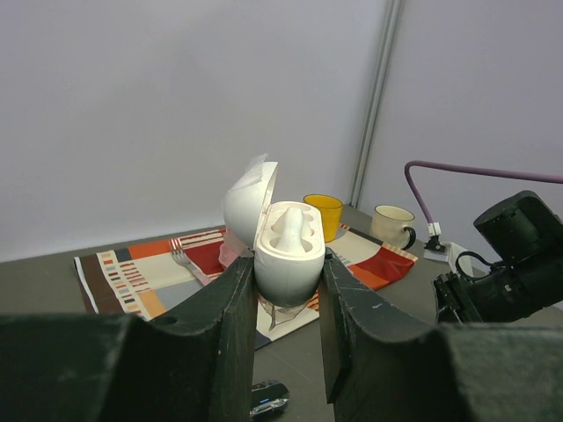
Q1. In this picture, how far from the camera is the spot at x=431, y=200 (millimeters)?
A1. 888 millimeters

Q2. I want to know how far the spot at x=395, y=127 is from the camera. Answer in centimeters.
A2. 94.9 centimeters

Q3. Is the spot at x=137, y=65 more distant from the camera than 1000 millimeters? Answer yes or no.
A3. No

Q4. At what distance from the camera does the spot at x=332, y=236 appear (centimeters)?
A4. 77.3 centimeters

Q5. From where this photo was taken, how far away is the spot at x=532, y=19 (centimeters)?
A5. 67.2 centimeters

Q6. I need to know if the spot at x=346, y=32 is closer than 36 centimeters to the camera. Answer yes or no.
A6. No

